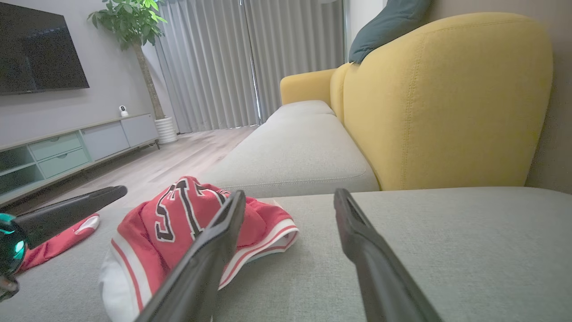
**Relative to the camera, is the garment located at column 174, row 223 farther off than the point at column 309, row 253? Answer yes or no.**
no

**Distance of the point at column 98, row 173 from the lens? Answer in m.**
2.279m

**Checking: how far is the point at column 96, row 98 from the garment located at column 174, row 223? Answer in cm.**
325.5cm

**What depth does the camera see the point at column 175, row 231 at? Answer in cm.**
20.2cm

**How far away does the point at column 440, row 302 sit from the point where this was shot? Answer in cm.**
19.7cm

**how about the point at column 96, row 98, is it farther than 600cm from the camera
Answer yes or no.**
no

